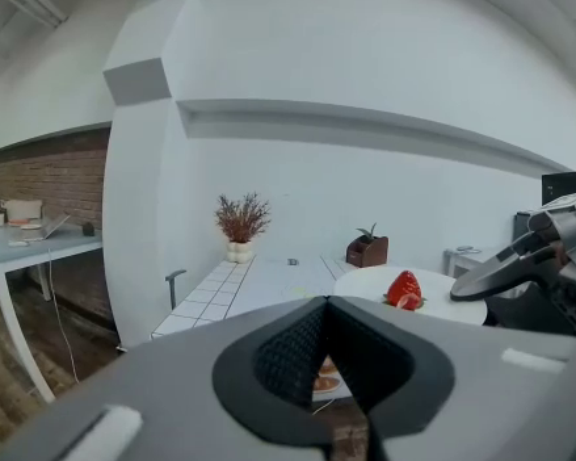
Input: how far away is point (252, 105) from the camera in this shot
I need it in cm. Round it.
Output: Estimated at 85 cm.
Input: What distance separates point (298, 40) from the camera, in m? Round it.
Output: Roughly 0.71 m from the viewpoint.
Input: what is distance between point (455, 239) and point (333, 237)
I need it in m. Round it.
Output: About 0.78 m, straight-line.
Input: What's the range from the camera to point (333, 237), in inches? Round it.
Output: Close to 39 in.
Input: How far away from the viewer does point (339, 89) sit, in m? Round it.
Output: Somewhere near 0.74 m.
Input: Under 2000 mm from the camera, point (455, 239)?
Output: Yes.
